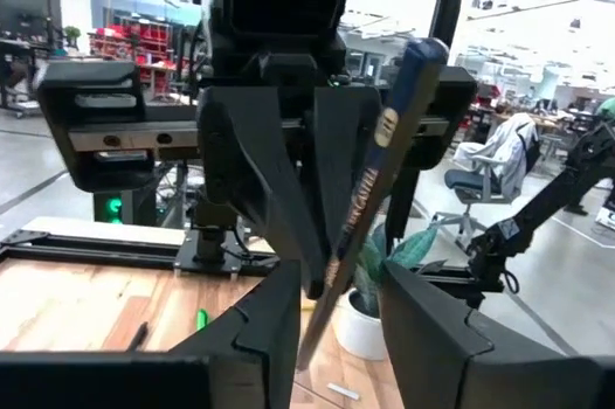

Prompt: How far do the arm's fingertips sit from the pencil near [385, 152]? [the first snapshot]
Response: 1.9 in.

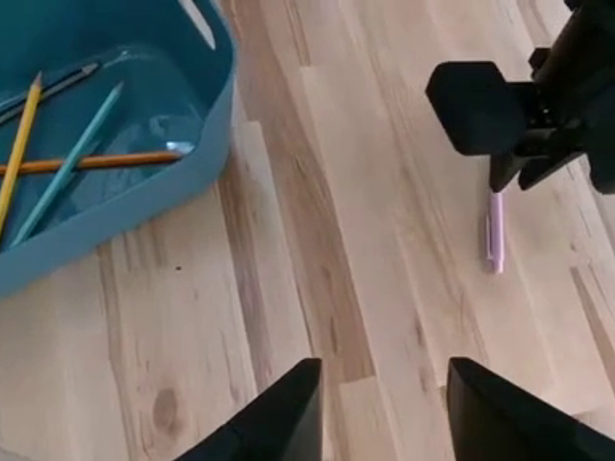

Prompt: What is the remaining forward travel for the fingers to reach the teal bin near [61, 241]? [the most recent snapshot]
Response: 8.9 in.

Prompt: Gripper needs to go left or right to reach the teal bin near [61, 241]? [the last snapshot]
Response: Left.

